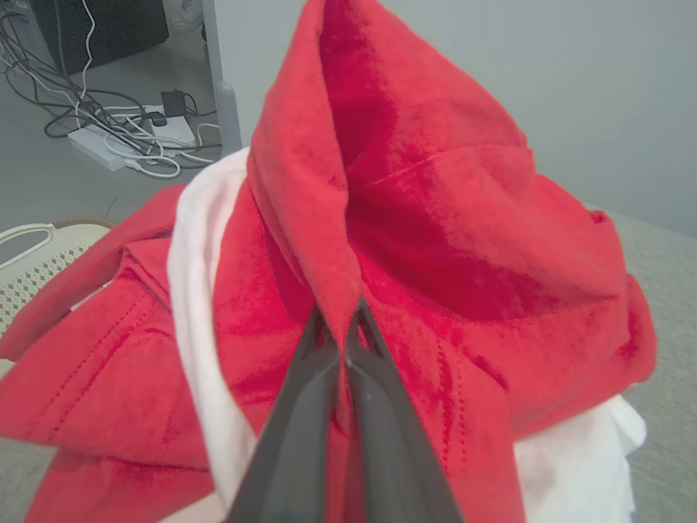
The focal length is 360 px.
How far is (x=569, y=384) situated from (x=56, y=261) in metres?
0.686

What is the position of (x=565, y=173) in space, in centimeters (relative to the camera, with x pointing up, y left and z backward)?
(13.4, -33.2, -54.5)

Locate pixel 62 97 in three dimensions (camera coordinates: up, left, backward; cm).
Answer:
(51.9, 90.3, -111.9)

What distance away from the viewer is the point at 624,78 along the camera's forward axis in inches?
17.59

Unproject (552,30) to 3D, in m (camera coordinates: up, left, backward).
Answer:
(0.290, -0.256, -0.449)

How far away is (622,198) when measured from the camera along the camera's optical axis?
53.3 centimetres

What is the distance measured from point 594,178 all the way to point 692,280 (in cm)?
35.6

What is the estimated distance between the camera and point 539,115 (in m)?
0.513

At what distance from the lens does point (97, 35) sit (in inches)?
49.05

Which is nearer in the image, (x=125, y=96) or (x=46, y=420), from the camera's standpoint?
(x=46, y=420)

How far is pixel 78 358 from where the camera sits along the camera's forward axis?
0.344 ft

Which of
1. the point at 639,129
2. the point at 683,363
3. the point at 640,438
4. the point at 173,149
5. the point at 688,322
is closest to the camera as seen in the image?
the point at 640,438

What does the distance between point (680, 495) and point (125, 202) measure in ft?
3.168

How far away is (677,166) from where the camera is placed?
1.568 ft

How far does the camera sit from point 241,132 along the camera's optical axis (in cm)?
74.4

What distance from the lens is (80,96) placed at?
112.2 centimetres

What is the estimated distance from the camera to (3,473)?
0.131 m

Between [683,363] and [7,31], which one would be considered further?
[7,31]

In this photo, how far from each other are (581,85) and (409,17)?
248 mm

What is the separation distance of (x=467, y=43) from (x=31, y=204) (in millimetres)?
932

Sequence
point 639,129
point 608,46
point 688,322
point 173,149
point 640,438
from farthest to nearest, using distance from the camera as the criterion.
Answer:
1. point 173,149
2. point 639,129
3. point 608,46
4. point 688,322
5. point 640,438

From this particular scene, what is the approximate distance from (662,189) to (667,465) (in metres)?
0.520

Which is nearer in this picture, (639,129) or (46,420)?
(46,420)
